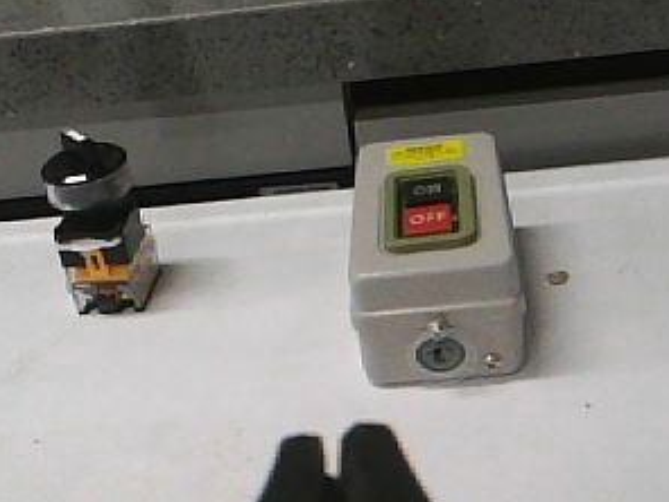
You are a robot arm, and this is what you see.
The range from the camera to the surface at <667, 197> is 0.48m.
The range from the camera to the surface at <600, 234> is 0.46m.
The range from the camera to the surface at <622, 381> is 0.38m.
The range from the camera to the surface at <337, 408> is 0.39m.
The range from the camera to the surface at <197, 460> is 0.38m.
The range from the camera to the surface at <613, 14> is 0.47m.
